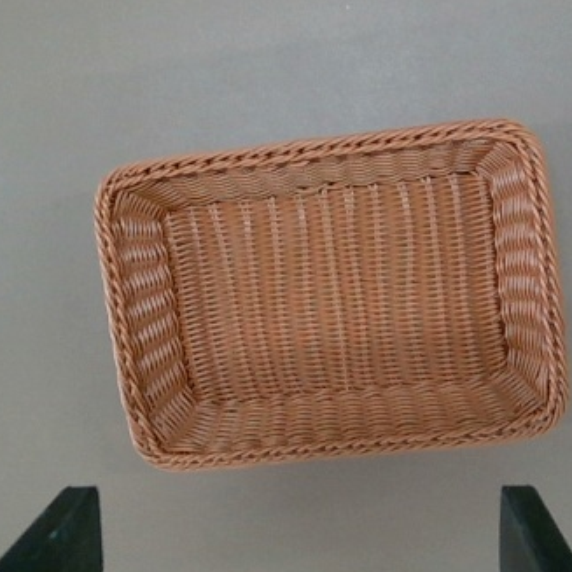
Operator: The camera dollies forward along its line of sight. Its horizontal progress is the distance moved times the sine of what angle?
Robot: Roughly 11 degrees
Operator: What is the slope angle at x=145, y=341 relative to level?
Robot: Roughly 69 degrees
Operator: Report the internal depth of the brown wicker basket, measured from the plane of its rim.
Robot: Roughly 6 cm
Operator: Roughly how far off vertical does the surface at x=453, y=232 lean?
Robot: Roughly 88 degrees
